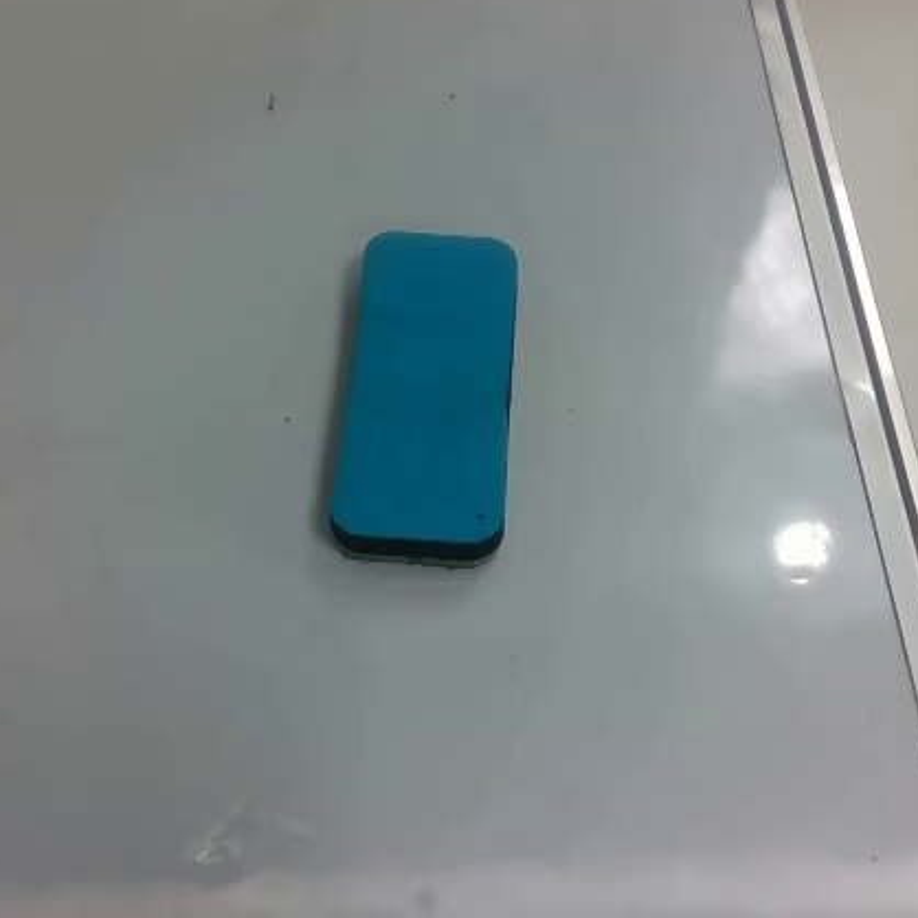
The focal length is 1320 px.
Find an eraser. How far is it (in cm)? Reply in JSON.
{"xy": [424, 396], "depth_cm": 39.6}
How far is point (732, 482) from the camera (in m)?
0.399
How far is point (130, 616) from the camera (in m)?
0.376
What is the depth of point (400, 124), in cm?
48.3
